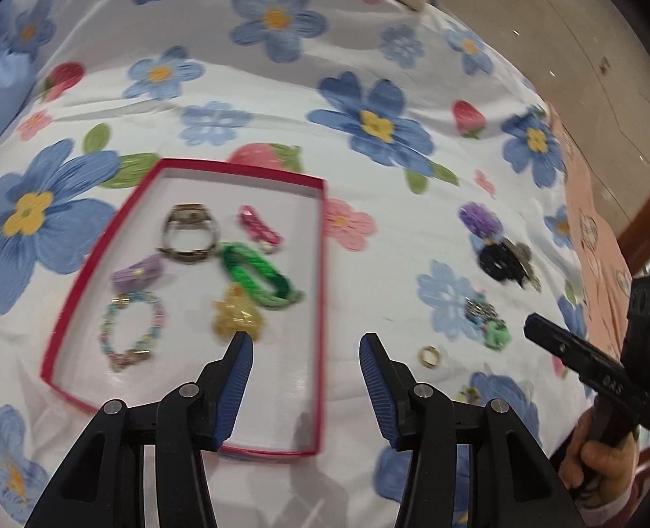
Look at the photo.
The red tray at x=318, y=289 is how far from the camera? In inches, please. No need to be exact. approximately 9 inches
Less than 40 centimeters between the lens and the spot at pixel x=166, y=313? yes
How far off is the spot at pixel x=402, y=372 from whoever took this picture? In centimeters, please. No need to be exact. approximately 9 centimeters
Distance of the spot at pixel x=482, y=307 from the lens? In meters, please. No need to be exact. approximately 0.31 meters
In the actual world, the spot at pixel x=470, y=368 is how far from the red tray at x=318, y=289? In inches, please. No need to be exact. approximately 7 inches
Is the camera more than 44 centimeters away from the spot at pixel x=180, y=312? no
